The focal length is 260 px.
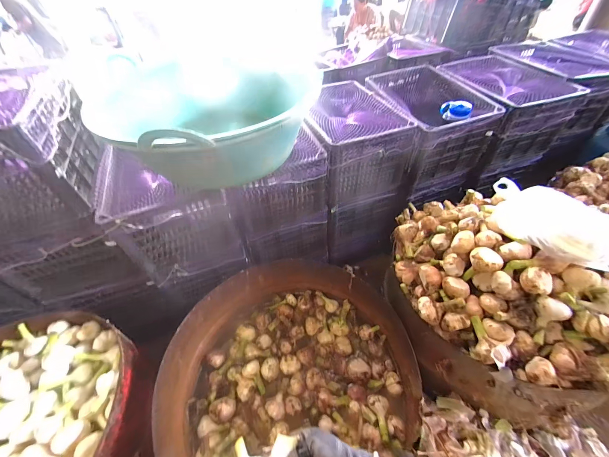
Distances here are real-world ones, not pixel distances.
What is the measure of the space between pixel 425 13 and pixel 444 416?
230.2 centimetres

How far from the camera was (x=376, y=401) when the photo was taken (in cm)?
67.6

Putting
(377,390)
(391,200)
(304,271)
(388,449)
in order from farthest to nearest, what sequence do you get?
(391,200)
(304,271)
(377,390)
(388,449)

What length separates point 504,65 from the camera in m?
1.208

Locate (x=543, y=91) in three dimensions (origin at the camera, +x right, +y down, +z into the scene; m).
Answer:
(1.035, -0.593, 1.131)

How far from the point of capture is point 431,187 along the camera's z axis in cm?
112.0

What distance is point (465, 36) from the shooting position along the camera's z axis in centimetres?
161.0

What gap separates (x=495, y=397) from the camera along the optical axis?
0.676 meters

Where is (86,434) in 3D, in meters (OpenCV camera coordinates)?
(-0.452, 0.427, 0.542)

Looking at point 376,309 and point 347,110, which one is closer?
point 376,309

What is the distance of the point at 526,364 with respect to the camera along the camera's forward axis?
0.524m

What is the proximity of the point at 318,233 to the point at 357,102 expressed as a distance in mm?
538

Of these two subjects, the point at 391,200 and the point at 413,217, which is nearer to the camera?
the point at 413,217

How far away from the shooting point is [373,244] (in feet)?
4.024

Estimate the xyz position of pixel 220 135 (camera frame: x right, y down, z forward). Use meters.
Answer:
(-0.155, -0.170, 0.479)

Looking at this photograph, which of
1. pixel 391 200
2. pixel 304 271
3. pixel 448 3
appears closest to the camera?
pixel 304 271

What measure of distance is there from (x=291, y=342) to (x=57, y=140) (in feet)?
2.633

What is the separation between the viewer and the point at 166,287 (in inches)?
33.82

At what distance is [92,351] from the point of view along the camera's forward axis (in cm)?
68.4

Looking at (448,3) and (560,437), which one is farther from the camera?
(448,3)

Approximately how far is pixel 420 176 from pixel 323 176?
1.418 ft

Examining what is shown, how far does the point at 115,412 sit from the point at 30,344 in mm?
419

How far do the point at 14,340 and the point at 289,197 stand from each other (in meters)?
0.880
